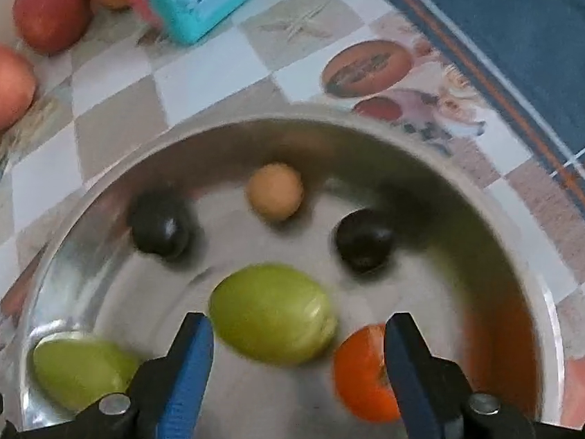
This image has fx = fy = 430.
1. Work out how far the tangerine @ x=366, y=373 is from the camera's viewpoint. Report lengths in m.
The tangerine @ x=366, y=373 sits about 0.135 m away.
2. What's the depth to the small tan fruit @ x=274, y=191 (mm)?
Roughly 184 mm.
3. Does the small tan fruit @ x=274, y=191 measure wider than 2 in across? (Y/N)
N
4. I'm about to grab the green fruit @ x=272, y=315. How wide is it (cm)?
5.0 cm, roughly.
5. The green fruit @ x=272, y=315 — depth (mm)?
I'd estimate 147 mm.
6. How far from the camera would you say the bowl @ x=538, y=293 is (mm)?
127 mm, roughly.
